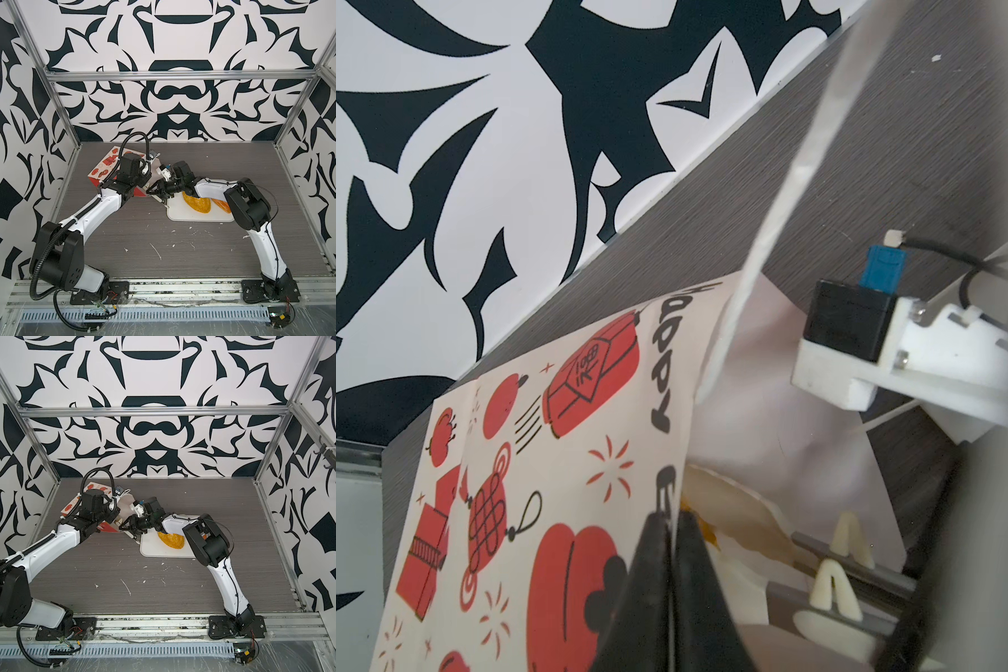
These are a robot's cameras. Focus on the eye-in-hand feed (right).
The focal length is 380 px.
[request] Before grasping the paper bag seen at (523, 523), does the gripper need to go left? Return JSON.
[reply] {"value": true}
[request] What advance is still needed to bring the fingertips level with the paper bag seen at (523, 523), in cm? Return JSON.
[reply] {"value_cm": 2.7}
